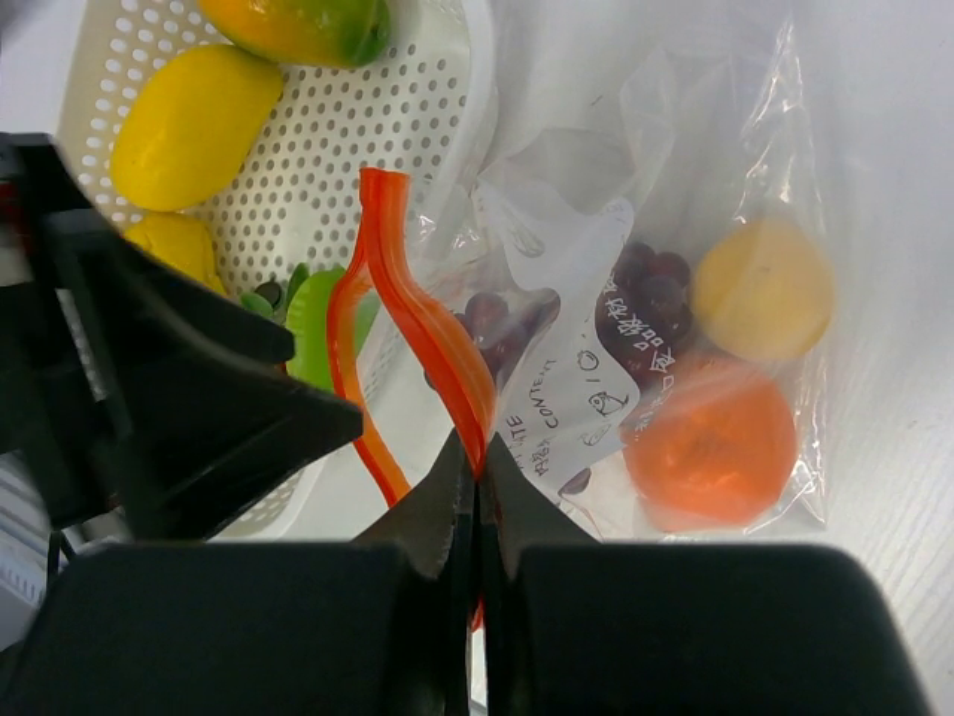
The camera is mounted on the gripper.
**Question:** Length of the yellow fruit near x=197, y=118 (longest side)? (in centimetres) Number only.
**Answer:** 10.8

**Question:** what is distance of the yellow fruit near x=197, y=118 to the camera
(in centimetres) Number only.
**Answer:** 33.2

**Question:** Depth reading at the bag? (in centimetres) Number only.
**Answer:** 27.5

